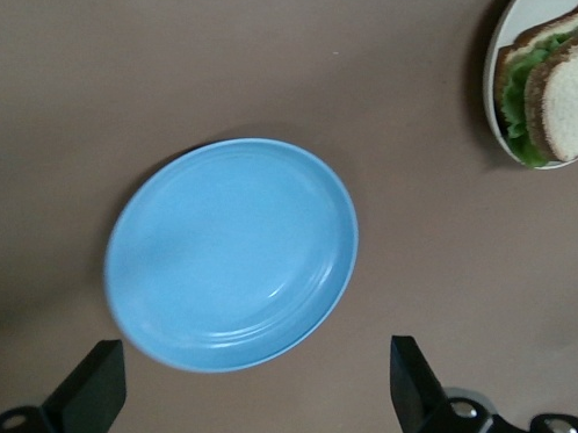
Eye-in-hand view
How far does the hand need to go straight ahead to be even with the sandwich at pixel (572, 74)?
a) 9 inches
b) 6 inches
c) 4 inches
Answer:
a)
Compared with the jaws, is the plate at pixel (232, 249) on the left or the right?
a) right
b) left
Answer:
b)
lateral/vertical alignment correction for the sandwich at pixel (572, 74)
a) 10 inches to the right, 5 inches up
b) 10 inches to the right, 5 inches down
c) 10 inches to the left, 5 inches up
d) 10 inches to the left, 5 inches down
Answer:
a)
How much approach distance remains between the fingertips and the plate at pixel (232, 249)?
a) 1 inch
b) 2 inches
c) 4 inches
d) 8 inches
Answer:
d)
